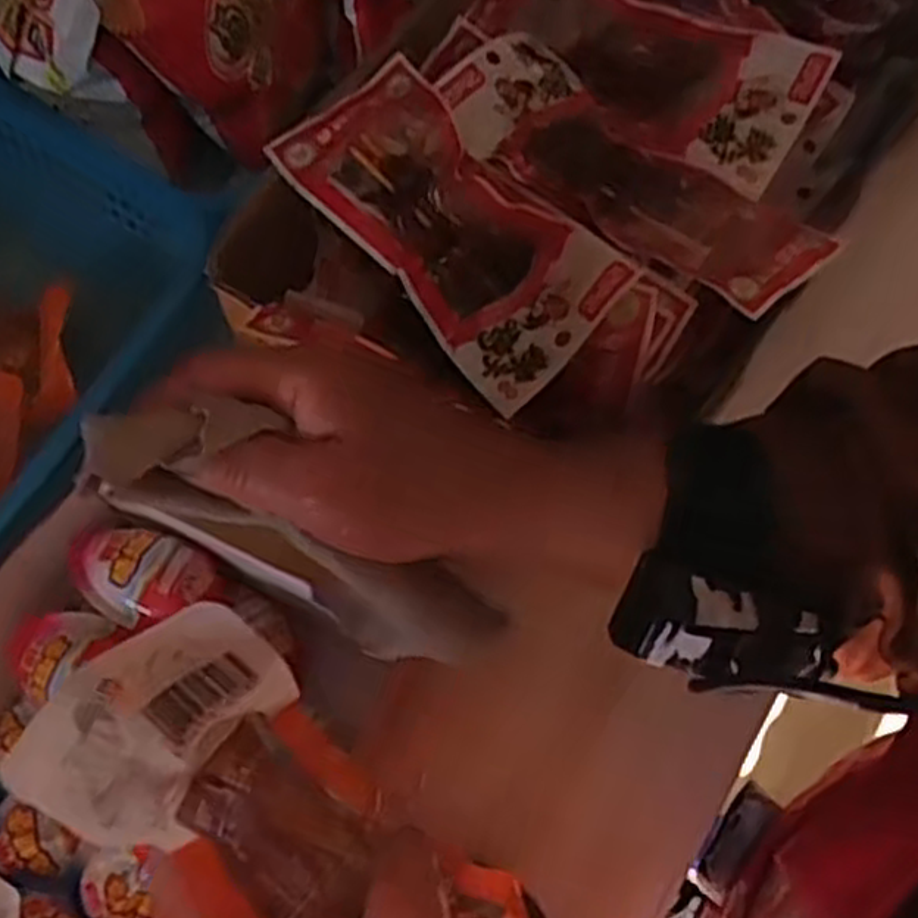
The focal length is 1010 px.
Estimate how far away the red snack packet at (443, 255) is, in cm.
45.7
